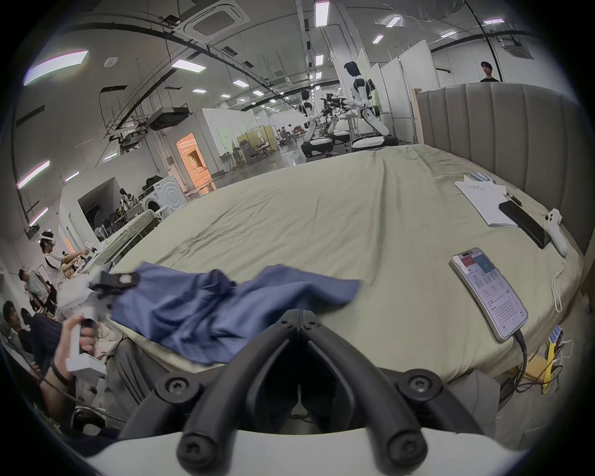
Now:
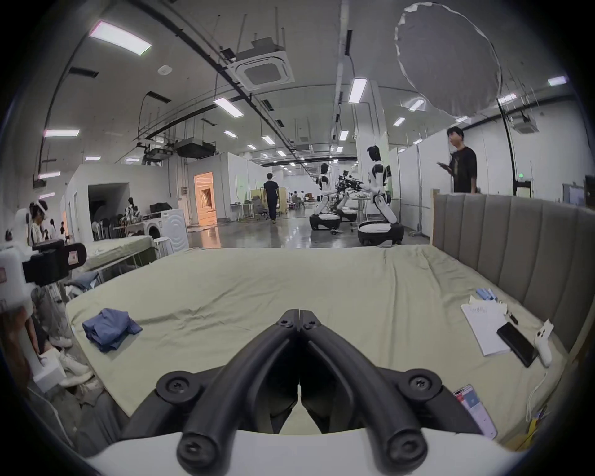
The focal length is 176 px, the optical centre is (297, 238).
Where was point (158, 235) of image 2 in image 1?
[158, 207]
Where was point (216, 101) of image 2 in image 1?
[173, 65]
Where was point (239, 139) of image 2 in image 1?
[210, 92]
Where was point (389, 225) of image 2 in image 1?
[381, 137]
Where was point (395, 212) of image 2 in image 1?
[388, 126]
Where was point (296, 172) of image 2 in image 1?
[279, 108]
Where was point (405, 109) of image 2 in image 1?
[381, 26]
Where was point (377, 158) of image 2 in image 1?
[357, 73]
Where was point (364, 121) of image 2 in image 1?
[338, 42]
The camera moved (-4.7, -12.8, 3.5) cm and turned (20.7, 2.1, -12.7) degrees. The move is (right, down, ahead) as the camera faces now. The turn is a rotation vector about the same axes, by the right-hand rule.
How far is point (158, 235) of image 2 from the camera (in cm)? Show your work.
Match in image 1: (158, 207)
Lens distortion: too large to triangulate
Depth by eye ≈ 232.4 cm
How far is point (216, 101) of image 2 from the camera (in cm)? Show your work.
Match in image 1: (173, 65)
Lens distortion: too large to triangulate
Depth by eye ≈ 315.0 cm
